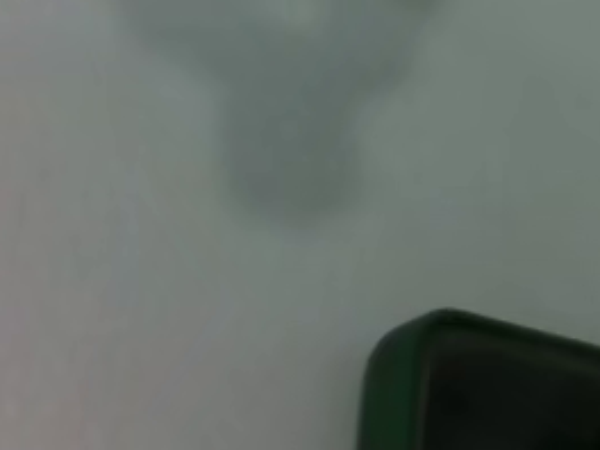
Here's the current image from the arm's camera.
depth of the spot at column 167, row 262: 21.3 centimeters.
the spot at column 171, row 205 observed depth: 21.6 centimeters.
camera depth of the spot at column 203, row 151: 22.1 centimeters.
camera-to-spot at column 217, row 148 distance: 22.2 centimeters.
